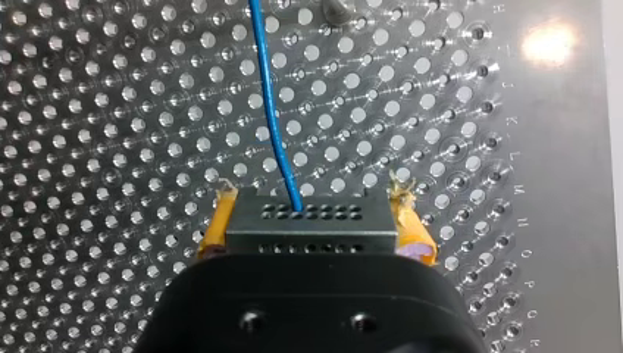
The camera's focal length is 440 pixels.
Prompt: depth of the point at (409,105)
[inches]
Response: around 10.0 inches

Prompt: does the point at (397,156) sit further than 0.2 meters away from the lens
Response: yes

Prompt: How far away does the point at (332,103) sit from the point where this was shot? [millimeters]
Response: around 261 millimeters

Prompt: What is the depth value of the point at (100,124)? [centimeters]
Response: around 29.0 centimeters

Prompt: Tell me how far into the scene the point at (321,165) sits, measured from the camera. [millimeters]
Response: around 272 millimeters

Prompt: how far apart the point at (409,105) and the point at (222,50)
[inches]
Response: around 4.5 inches

